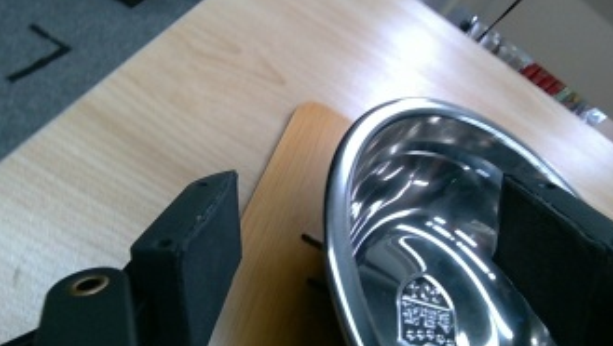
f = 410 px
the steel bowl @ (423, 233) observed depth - 16.5 cm
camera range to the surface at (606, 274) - 6.5 cm
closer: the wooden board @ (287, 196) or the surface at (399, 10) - the wooden board @ (287, 196)
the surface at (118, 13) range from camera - 110.8 cm
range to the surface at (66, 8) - 104.4 cm
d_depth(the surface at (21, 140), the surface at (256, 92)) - 62.3 cm
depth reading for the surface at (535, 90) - 35.5 cm
